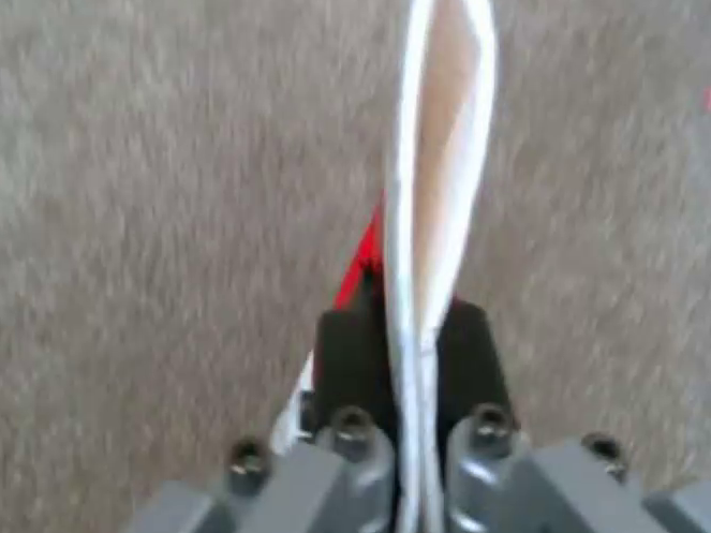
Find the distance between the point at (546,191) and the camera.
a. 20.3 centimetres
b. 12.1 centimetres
a
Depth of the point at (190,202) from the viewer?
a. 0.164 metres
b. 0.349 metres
a
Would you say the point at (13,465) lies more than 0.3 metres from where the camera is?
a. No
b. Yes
a
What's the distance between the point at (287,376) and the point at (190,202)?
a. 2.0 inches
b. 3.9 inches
a
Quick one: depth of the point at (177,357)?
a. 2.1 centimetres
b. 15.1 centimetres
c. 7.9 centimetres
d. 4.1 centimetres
b
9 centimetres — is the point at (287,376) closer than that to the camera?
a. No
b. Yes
a
